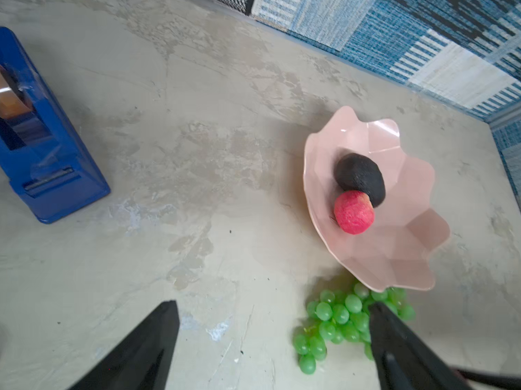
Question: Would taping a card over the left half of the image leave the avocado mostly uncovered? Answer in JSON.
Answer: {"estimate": "yes"}

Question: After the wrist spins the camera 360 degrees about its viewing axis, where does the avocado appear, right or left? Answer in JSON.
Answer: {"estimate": "right"}

